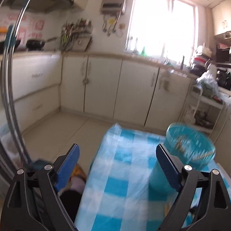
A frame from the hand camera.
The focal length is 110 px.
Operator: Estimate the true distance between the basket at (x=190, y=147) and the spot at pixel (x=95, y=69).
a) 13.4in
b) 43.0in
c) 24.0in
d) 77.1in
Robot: b
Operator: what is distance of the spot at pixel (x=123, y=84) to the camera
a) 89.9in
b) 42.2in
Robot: b
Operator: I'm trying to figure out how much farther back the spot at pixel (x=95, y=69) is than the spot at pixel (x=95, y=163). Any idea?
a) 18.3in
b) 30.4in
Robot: b
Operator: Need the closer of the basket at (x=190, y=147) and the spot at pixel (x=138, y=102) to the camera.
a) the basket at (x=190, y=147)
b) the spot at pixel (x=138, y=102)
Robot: a
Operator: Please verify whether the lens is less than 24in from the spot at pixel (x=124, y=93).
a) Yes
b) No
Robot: b
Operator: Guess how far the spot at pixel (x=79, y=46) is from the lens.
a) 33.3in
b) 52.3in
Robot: b
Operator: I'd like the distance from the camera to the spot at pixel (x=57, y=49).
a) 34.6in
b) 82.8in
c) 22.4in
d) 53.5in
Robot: d
